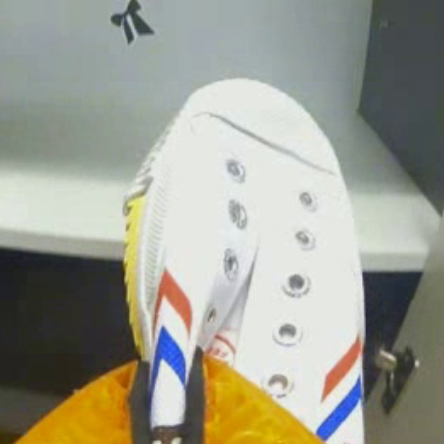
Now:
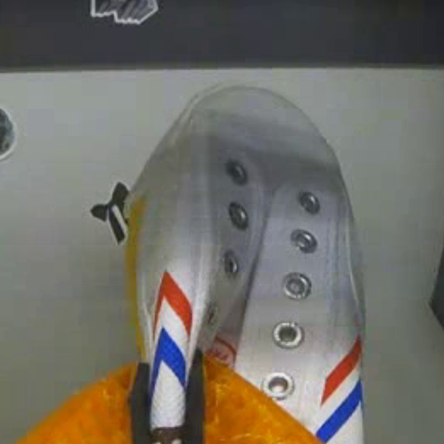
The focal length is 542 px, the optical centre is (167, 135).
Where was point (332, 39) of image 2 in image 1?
out of view
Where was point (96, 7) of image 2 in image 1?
out of view
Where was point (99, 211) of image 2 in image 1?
[117, 21]
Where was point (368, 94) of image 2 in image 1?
out of view
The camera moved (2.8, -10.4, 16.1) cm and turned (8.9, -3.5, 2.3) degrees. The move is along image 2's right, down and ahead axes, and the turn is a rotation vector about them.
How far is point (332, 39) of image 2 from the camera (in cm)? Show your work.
In image 1: out of view, so can't triangulate
Depth ~ 33.2 cm
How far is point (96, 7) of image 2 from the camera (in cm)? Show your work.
In image 1: out of view, so can't triangulate
Depth ~ 34.6 cm
